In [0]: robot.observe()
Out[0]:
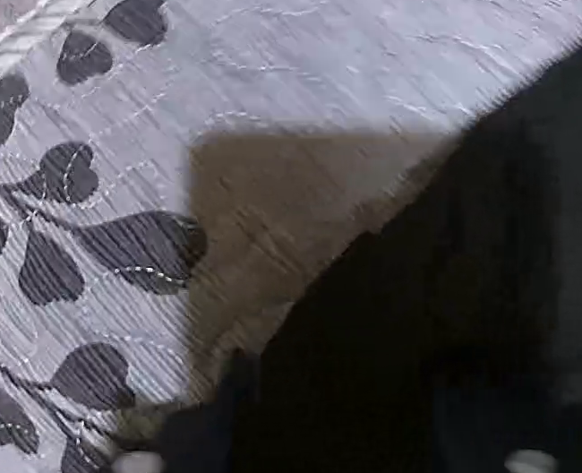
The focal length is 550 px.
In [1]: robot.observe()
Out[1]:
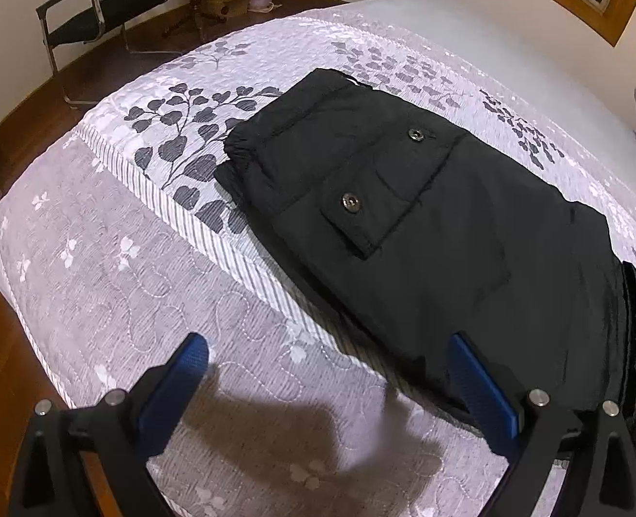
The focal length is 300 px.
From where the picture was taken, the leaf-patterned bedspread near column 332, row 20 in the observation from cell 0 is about 16 centimetres away.
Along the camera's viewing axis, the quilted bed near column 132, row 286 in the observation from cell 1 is 17 centimetres out.
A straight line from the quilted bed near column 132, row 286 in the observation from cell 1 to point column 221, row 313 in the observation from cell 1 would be 6 centimetres long.
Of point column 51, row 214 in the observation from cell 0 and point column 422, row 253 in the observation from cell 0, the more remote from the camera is point column 51, row 214 in the observation from cell 0.
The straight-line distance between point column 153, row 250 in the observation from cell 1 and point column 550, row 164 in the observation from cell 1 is 53 centimetres.
